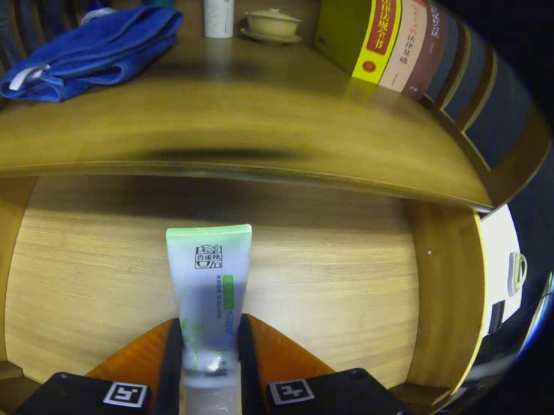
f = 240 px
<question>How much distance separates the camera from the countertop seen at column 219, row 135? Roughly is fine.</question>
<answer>15 cm</answer>
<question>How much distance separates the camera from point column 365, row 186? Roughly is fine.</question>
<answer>16 cm</answer>
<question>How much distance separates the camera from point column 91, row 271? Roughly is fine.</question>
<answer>19 cm</answer>
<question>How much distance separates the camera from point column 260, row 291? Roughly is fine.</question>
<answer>22 cm</answer>
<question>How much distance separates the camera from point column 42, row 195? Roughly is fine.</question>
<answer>20 cm</answer>
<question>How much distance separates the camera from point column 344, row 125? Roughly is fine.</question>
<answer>19 cm</answer>
